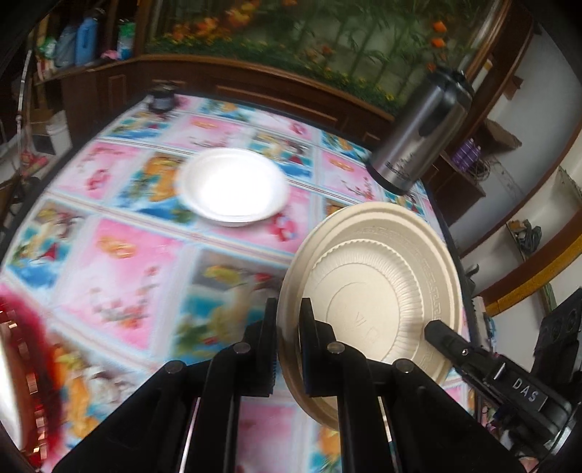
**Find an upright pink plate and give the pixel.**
no upright pink plate in view

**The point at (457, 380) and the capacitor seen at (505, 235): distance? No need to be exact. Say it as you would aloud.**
capacitor not found

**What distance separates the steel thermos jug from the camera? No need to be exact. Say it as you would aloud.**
three hundred forty-three millimetres

